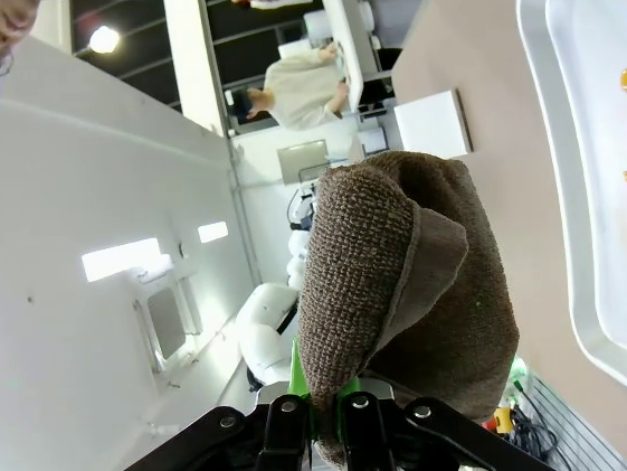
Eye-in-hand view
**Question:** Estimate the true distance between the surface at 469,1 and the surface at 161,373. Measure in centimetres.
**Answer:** 306.0

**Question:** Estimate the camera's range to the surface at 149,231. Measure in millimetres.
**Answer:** 3232

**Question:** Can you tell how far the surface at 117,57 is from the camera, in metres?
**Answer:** 5.171

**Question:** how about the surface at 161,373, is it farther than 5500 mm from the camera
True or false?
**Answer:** false

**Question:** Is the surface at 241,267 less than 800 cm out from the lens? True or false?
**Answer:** true

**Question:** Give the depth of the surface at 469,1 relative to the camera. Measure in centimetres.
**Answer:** 44.8

